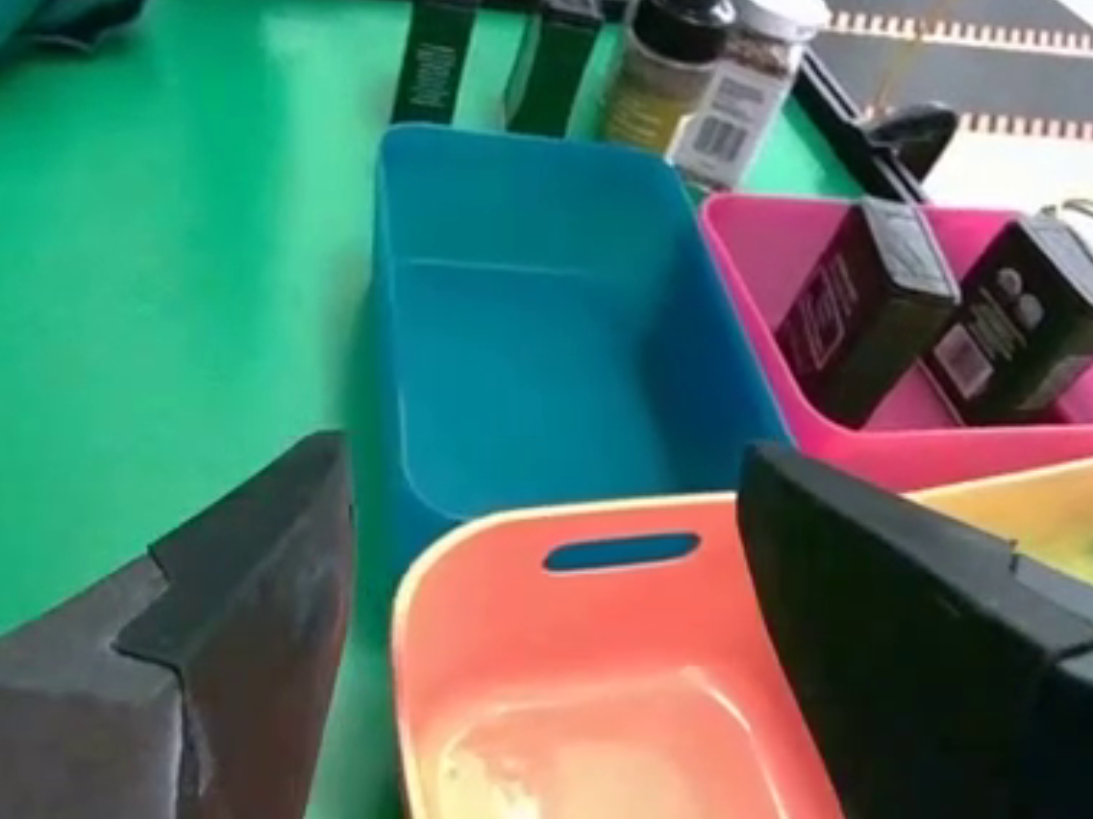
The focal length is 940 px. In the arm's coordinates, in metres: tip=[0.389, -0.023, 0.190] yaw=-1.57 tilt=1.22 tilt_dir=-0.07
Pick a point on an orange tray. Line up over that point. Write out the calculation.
Orange tray: at (618, 699)
Spot straight below the gripper: below the image
Error right in the image ≈ 0.075 m
Error up in the image ≈ 0.073 m
Image right, in the arm's axes = (cos(yaw), sin(yaw)) = (cos(-1.57), sin(-1.57)) = (0.001, -1.000)
Image up, in the arm's axes = (-sin(yaw), cos(yaw)) = (1.000, 0.001)
Move = error right × image right + error up × image up = 0.075 × (0.001, -1.000) + 0.073 × (1.000, 0.001) = (0.073, -0.075) m
New position = tip + move = (0.389, -0.023) + (0.073, -0.075) = (0.462, -0.098) m
Distance to move = √(0.073² + (-0.075)²) = 0.105 m
Lined up already (within 0.02 m)? 0.105 ≥ 0.02, so no
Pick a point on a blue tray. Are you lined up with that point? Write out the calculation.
Blue tray: at (529, 338)
Spot straight below the gripper: below the image
Error right in the image ≈ 0.051 m
Error up in the image ≈ 0.227 m
Image right, in the arm's axes = (cos(yaw), sin(yaw)) = (cos(-1.57), sin(-1.57)) = (0.001, -1.000)
Image up, in the arm's axes = (-sin(yaw), cos(yaw)) = (1.000, 0.001)
Move = error right × image right + error up × image up = 0.051 × (0.001, -1.000) + 0.227 × (1.000, 0.001) = (0.227, -0.051) m
New position = tip + move = (0.389, -0.023) + (0.227, -0.051) = (0.616, -0.074) m
Distance to move = √(0.227² + (-0.051)²) = 0.233 m
Lined up (within 0.02 m)? 0.233 ≥ 0.02, so no
